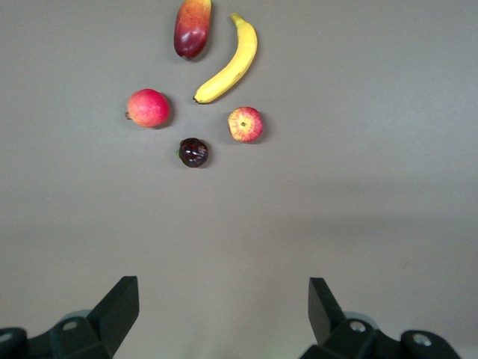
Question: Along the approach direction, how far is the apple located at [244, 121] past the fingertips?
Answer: 40.0 cm

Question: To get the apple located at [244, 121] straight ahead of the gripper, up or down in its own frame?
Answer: up

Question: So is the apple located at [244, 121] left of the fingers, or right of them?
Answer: right

